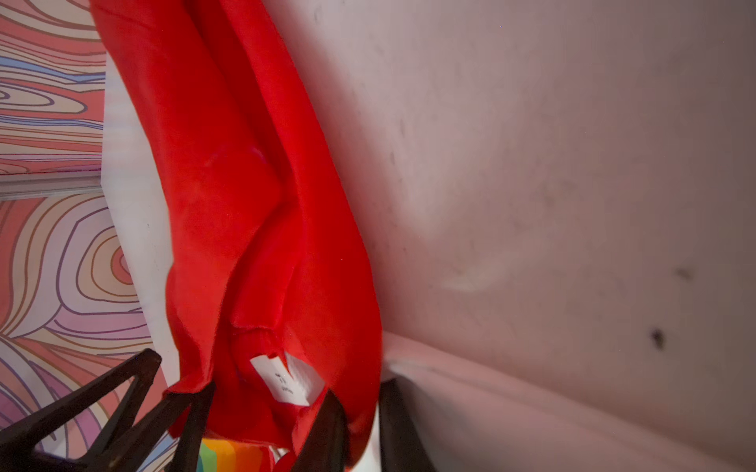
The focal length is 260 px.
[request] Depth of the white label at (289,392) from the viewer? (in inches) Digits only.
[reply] 5.4
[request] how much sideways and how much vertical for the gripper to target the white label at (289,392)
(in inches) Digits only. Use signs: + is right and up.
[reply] (-1.6, -1.7)
